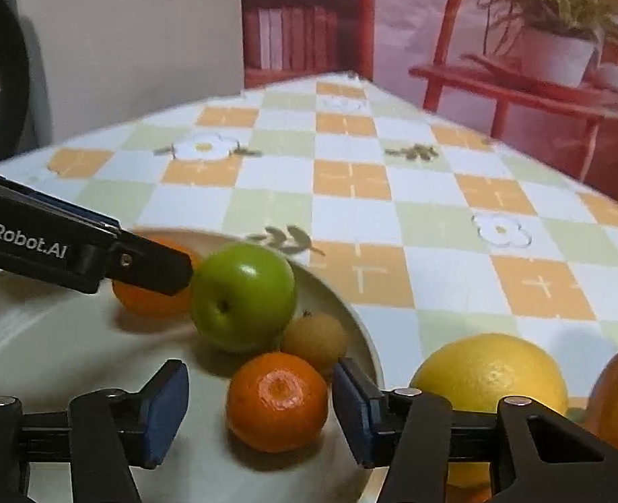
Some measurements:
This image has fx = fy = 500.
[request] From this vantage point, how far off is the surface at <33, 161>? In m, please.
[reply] Approx. 0.378 meters.
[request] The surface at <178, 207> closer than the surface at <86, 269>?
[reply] Nope.
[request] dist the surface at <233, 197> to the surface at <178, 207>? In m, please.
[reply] Approx. 0.038 meters.
